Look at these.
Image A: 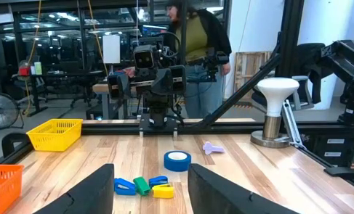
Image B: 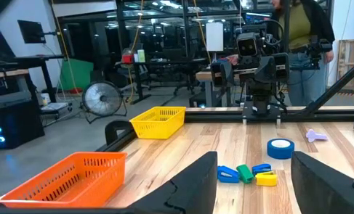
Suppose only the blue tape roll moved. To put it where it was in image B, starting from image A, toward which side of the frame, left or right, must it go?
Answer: right
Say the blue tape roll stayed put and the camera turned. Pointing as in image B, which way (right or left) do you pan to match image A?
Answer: right
